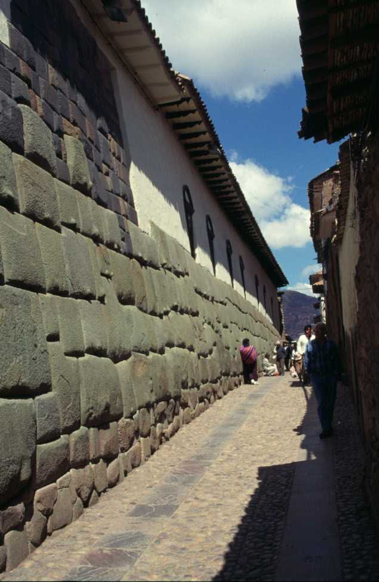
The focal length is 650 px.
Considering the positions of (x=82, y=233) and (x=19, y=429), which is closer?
(x=19, y=429)

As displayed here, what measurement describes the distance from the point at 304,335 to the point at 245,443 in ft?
22.1

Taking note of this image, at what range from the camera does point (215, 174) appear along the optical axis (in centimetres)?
1408

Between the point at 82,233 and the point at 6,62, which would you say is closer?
the point at 6,62

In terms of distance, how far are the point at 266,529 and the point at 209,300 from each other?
7.91 metres

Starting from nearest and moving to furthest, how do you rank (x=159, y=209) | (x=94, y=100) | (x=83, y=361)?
(x=83, y=361) → (x=94, y=100) → (x=159, y=209)

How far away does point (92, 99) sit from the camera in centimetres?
684

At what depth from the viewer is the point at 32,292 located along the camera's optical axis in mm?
4508

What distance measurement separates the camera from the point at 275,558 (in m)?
3.76

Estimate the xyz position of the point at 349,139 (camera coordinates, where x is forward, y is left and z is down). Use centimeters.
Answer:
(641, -159, -151)

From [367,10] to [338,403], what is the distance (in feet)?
25.5

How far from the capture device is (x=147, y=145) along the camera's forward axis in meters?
9.34

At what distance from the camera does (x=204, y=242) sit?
537 inches

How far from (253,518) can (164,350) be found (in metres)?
3.54

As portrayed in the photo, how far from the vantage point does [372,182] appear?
13.2 feet

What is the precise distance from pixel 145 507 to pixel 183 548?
41.9 inches

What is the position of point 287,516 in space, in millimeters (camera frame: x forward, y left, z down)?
(4562, -691, 1594)

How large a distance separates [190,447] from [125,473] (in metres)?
1.38

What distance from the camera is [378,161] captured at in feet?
12.4

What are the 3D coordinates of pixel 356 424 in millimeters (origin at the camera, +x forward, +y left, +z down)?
(7934, -2053, 1642)

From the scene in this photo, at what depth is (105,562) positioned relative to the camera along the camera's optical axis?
3.82 meters

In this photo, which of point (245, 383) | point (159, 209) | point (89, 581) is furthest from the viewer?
point (245, 383)

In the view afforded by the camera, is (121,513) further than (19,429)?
Yes
